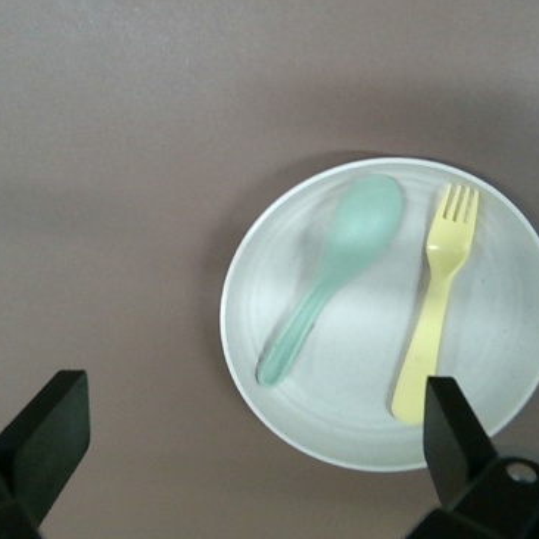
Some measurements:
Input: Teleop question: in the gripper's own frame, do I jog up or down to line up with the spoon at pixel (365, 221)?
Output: up
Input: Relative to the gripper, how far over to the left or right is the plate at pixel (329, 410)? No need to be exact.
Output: 3 centimetres right
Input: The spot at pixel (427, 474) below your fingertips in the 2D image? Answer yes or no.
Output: yes
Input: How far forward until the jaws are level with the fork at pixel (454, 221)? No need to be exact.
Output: 18 centimetres
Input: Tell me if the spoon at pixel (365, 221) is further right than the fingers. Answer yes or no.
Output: yes
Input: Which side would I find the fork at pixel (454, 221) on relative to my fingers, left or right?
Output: right
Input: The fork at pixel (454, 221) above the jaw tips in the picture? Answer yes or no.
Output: yes
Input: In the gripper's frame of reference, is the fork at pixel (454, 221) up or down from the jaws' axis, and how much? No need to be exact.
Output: 3 centimetres up
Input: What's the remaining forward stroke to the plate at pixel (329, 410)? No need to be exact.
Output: 20 centimetres
